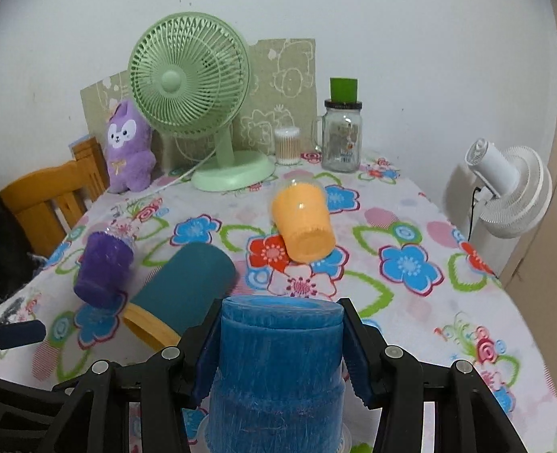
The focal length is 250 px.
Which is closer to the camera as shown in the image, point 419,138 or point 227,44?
point 227,44

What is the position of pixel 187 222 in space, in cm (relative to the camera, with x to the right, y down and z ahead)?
(-14.2, -0.7, 37.0)

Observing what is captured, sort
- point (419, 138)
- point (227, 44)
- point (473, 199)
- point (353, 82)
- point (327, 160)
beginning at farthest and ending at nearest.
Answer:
point (419, 138), point (473, 199), point (327, 160), point (353, 82), point (227, 44)

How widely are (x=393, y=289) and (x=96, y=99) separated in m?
0.75

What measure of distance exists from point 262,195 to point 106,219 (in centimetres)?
31.8

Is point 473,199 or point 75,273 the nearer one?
point 75,273

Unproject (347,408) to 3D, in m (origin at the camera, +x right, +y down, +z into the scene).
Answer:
(0.052, 0.136, 0.144)

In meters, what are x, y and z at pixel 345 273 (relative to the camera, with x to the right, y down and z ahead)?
(0.074, 0.051, 0.261)

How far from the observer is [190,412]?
146 mm

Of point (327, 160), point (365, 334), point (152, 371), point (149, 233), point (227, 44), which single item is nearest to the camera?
point (152, 371)

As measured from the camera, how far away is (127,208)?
0.43 metres

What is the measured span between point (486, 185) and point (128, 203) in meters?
0.86

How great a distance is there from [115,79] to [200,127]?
0.36 meters

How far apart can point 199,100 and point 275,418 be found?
0.37 metres

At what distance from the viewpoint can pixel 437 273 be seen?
245 mm

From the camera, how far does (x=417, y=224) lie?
1.065 feet

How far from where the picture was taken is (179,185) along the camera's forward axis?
1.624ft

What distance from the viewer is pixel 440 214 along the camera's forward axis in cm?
34.3

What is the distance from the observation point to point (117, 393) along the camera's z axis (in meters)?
0.05

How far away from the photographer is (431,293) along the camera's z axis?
222 mm

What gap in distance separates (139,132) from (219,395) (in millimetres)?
547

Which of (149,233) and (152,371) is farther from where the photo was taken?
(149,233)

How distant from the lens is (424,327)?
192 millimetres
